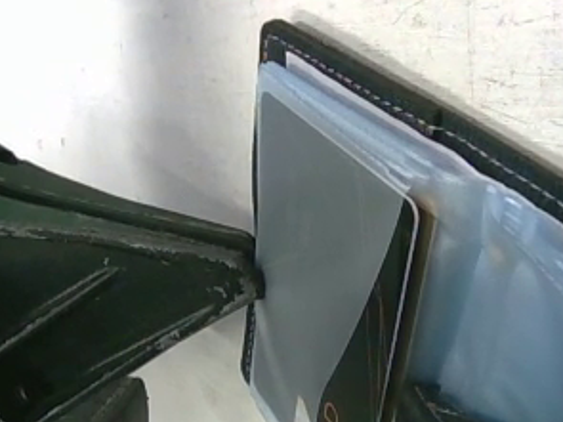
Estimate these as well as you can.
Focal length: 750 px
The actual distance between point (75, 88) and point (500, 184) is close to 25.8 cm.
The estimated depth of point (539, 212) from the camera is 11.3 cm.
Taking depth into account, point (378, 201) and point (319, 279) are 3.1 cm apart.
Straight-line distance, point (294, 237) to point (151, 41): 11.2 cm.
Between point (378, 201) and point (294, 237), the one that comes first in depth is point (378, 201).
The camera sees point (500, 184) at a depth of 12.0 cm.
